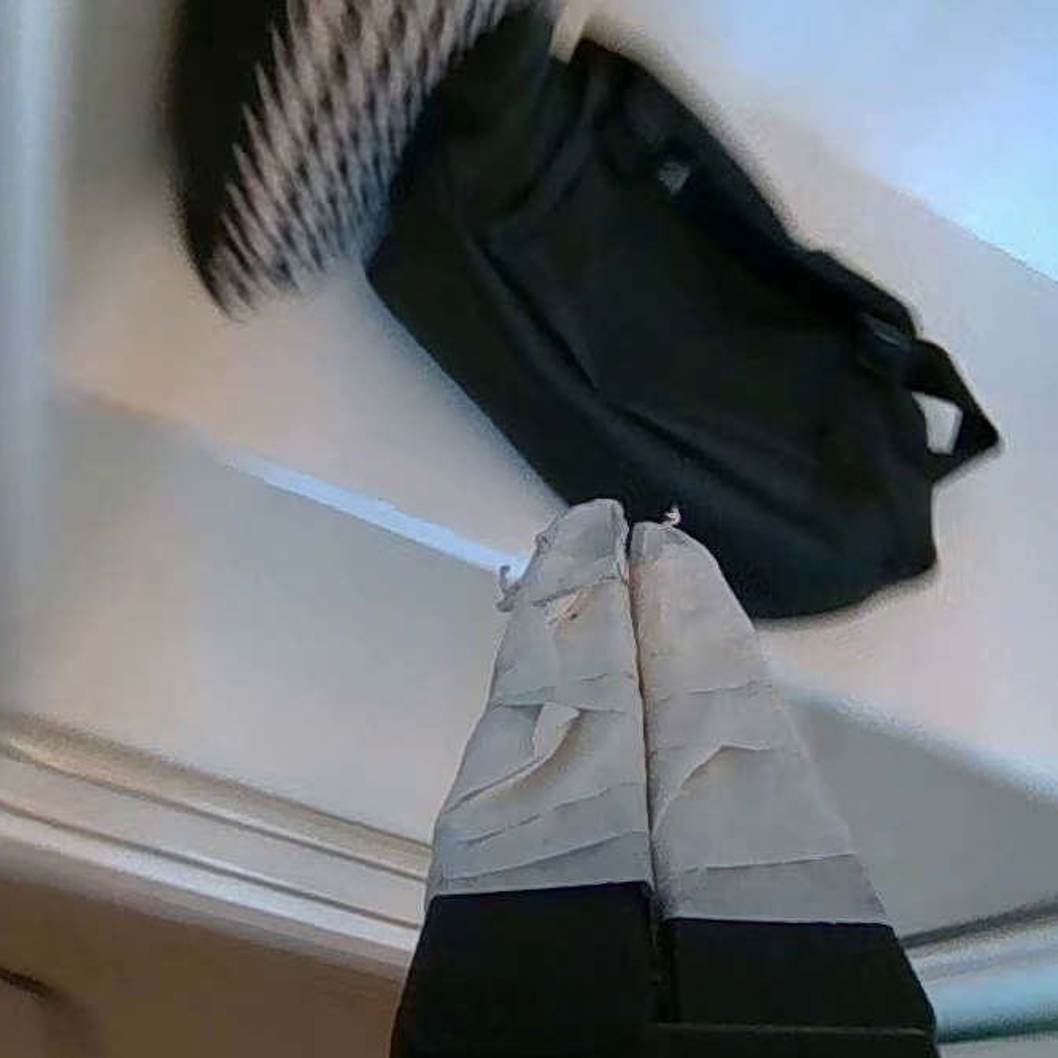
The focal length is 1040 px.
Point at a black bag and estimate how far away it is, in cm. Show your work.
Pixel: (698, 370)
Endpoints: (422, 117), (920, 573)
Span in pixels = √((920 − 422)² + (573 − 117)²) = 675 px
Actual span ≈ 32.6 cm
Distance = focal length × actual span ÷ span in pixels = 1040 × 32.6 ÷ 675 = 50.2 cm
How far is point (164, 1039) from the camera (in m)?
0.836
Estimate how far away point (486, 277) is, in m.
0.437
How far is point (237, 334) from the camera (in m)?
0.495
